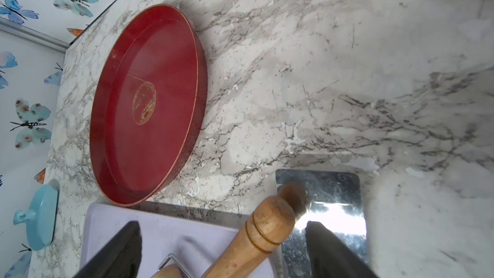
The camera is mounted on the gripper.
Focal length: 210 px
How far is the round red tray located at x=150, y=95 from where the fingertips are? In cm, please. Round it. 29 cm
